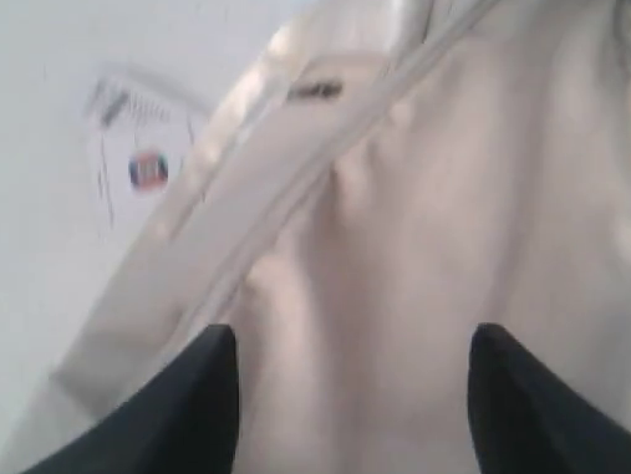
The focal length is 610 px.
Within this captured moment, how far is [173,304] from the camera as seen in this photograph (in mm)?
283

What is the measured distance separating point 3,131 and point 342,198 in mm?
277

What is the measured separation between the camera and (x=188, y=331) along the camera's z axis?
0.271 metres

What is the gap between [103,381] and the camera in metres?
0.262

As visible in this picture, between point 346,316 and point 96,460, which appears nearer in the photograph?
point 96,460

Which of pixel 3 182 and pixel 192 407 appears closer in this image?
pixel 192 407

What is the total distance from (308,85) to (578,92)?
0.138 metres

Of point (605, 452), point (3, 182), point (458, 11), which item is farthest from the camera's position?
point (3, 182)

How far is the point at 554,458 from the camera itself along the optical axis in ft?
0.250

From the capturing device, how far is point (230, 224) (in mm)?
295

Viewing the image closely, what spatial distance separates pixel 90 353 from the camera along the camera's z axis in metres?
0.271

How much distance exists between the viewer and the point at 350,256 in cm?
28.4

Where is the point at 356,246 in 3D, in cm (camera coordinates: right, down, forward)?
(1.9, 0.5, 28.4)

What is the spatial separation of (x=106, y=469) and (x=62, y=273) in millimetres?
344

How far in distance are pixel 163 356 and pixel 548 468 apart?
0.210 m

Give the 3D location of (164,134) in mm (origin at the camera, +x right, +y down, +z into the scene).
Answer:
(-102, -70, 420)

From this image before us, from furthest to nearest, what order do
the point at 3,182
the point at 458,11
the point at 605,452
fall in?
the point at 3,182 → the point at 458,11 → the point at 605,452

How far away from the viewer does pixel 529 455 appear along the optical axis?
8.6cm

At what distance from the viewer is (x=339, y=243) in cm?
28.4

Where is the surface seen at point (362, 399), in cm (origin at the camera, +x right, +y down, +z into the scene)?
(2.1, 7.2, 27.5)

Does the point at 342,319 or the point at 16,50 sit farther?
the point at 16,50

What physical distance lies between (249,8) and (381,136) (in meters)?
0.253

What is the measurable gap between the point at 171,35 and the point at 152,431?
1.383ft
